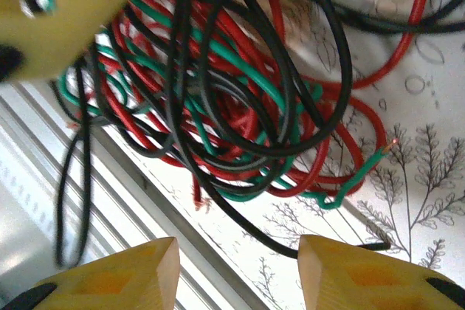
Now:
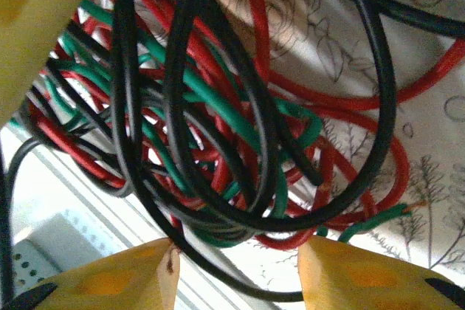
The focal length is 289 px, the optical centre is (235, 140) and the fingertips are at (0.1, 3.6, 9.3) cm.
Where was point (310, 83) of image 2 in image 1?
[312, 75]
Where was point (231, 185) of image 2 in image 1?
[260, 134]
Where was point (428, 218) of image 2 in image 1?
[404, 179]
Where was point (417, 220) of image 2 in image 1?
[396, 182]
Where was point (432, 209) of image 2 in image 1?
[406, 170]
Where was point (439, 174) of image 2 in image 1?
[407, 138]
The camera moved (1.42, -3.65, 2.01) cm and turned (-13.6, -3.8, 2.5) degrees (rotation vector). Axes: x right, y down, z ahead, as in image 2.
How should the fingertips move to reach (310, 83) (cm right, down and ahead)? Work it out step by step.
In image 1: (312, 75)
Lens distortion: small
Without the rotation = (312, 75) rotated by (13.6, 3.8, -2.5) degrees = (336, -9)
Disparity in y = -9 - 83 = -92 px
Pixels from centre = -9 - 140 = -149 px
Depth = (focal length * move down - pixels from centre * move ahead) / disparity = (289 * (-3.65) - (-149) * 2.01) / (-92) = (-1054.85 - (-299.49)) / (-92) = -755.36 / (-92) = 8.2 cm
Right of the camera = (x - centre x) * depth / focal length = (310 - 235) * 8.2 / 289 = 2.1 cm
Down from the camera = (y - centre y) * depth / focal length = (83 - 140) * 8.2 / 289 = -1.6 cm
From the fingertips = (right, down, depth) - fingertips = (2.1, -1.6, 8.2) - (0.1, 3.6, 9.3) = (2.0, -5.2, -1.1) cm
Between the fingers? no
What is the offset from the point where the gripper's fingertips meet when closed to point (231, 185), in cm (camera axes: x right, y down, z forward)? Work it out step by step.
In image 1: (260, 134)
Lens distortion: small
Without the rotation = (260, 134) rotated by (13.6, 3.8, -2.5) degrees = (279, 62)
Disparity in y = 62 - 185 = -123 px
Pixels from centre = 62 - 140 = -78 px
Depth = (focal length * move down - pixels from centre * move ahead) / disparity = (289 * (-3.65) - (-78) * 2.01) / (-123) = (-1054.85 - (-156.78)) / (-123) = -898.07 / (-123) = 7.3 cm
Right of the camera = (x - centre x) * depth / focal length = (231 - 235) * 7.3 / 289 = -0.1 cm
Down from the camera = (y - centre y) * depth / focal length = (185 - 140) * 7.3 / 289 = 1.1 cm
From the fingertips = (right, down, depth) - fingertips = (-0.1, 1.1, 7.3) - (0.1, 3.6, 9.3) = (-0.2, -2.5, -2.0) cm
Between the fingers? no
